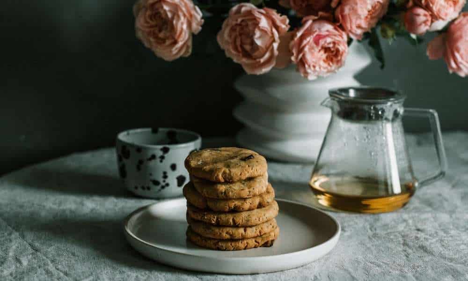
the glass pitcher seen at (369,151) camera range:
91.8 cm
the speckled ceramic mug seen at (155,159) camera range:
93.6 cm
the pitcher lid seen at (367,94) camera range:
94.0 cm
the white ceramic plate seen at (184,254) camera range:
77.0 cm
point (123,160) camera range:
95.1 cm
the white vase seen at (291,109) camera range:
106.3 cm
